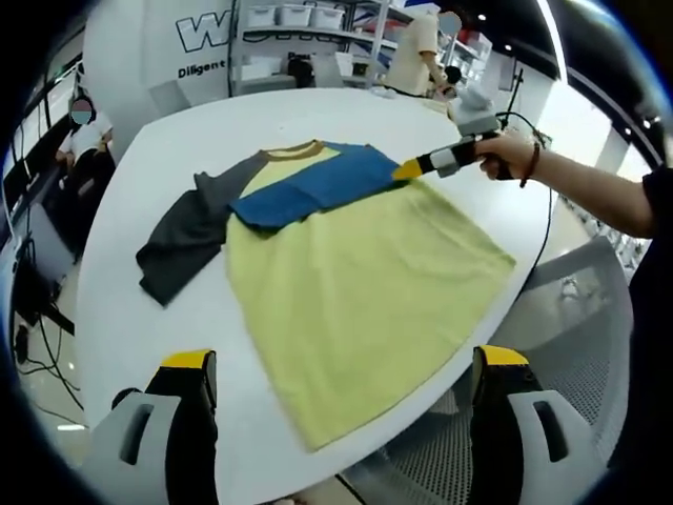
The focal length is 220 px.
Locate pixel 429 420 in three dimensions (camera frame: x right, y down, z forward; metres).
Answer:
(0.080, 0.154, 0.151)

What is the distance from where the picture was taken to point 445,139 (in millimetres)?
631

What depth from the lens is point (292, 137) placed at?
44.9 centimetres

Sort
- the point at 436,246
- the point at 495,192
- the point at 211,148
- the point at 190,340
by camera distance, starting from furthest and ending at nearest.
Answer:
the point at 495,192 > the point at 211,148 > the point at 436,246 > the point at 190,340

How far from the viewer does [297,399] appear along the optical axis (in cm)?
15.3

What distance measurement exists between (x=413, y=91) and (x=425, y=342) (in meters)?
1.628

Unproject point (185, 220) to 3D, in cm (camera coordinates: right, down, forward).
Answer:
(-21.8, -4.5, 25.4)

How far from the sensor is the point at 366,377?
17.2 centimetres

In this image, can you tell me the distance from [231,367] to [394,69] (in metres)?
1.737

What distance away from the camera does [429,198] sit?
35.4 cm

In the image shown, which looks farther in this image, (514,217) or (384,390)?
(514,217)

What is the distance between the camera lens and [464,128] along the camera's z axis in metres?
0.244

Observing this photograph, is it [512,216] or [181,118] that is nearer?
[512,216]

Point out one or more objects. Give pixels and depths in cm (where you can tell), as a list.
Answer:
- grey mesh chair (588, 304)
- large round white table (126, 316)
- garment (358, 283): 23.1 cm

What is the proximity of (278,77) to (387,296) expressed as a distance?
7.302ft

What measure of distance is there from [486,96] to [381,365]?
0.345m

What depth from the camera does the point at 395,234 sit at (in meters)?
0.282

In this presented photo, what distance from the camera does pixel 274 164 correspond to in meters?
0.358
